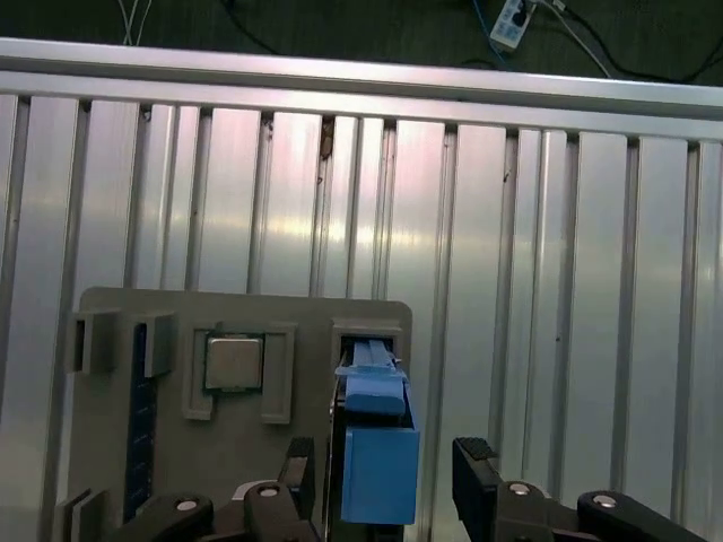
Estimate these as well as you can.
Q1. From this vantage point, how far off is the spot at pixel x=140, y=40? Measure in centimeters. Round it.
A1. 116 cm.

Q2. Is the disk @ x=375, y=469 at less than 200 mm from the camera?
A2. Yes.

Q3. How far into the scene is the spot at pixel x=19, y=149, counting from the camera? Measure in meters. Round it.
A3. 0.29 m.

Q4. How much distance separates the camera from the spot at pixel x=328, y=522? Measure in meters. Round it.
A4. 0.13 m.

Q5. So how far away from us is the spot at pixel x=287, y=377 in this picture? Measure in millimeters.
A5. 267 mm.

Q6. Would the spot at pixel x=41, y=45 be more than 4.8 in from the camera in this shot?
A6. Yes.

